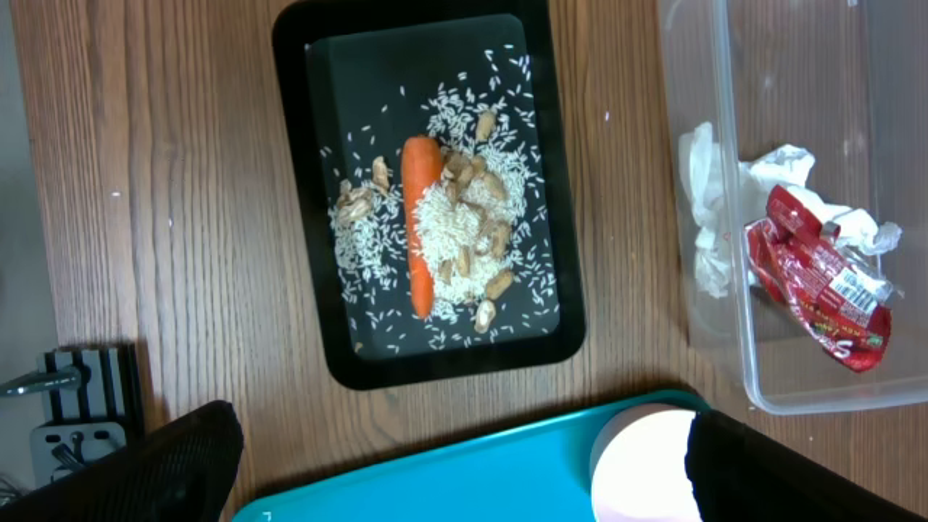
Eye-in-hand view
Which way should the camera pan to push the red wrapper out of the frame as quickly as possible: left or right?
left

Imagine arms parked at each side of the frame. Which arm, left or right, would need to stretch more to reach the red wrapper?
left

